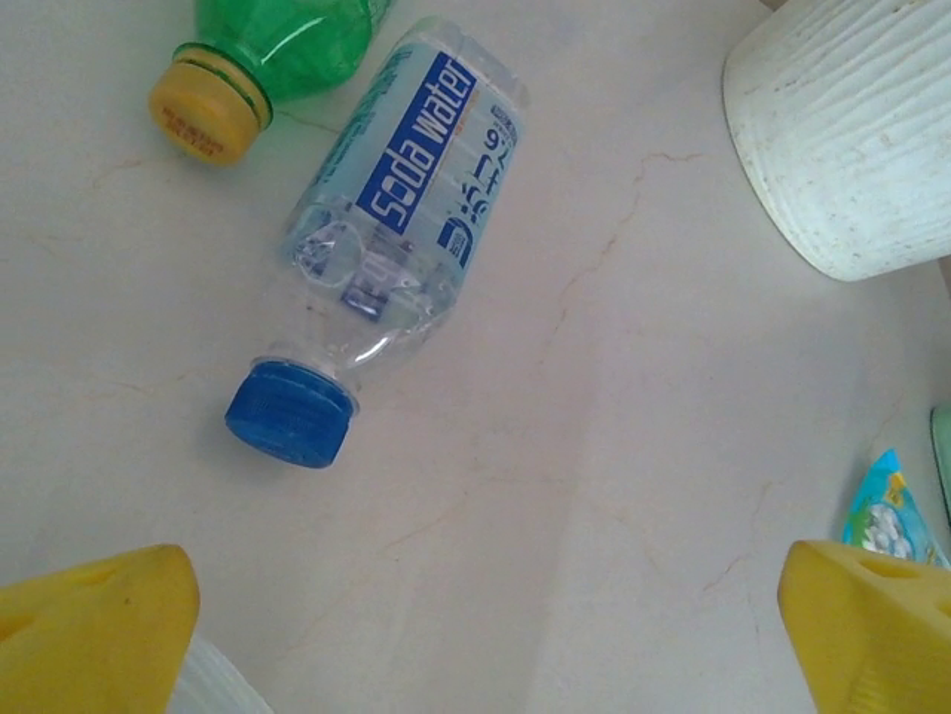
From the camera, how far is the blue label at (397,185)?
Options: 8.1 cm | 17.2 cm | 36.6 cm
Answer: 17.2 cm
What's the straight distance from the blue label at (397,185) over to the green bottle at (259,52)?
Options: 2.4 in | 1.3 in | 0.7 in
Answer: 2.4 in
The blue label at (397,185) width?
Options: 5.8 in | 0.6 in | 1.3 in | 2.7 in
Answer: 0.6 in
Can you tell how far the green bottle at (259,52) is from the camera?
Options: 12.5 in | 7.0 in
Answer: 7.0 in
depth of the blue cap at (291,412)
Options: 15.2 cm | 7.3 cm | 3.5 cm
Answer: 15.2 cm
